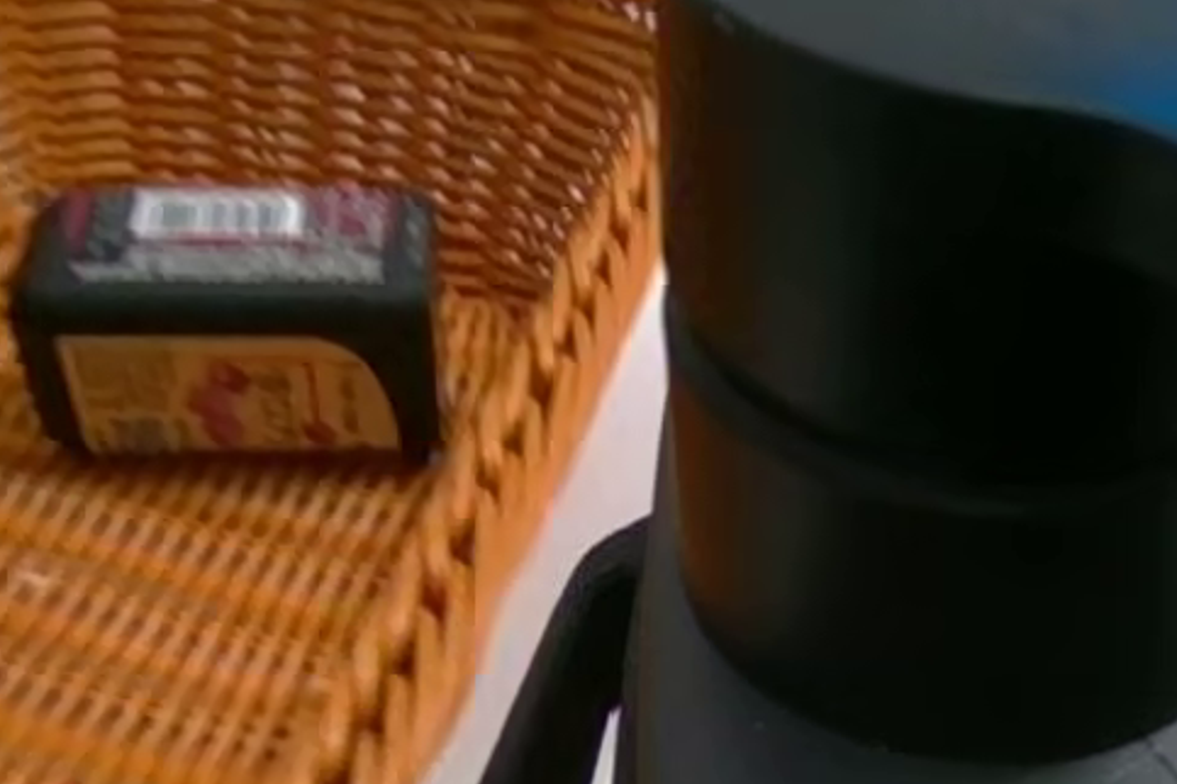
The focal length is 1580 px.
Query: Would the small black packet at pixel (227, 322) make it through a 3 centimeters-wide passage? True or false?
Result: false
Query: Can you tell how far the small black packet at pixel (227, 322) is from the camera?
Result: about 30.4 centimeters
